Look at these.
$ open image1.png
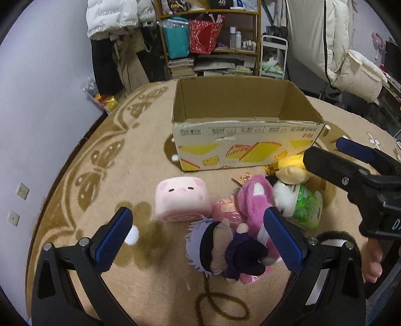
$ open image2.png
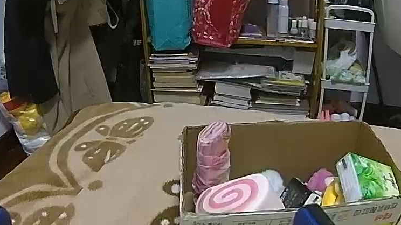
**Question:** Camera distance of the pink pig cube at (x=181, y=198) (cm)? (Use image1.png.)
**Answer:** roughly 20 cm

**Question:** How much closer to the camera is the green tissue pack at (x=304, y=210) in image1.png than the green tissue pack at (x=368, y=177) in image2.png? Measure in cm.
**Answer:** 9 cm

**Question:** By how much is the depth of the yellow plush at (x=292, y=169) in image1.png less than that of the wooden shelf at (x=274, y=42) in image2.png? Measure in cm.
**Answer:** 97 cm

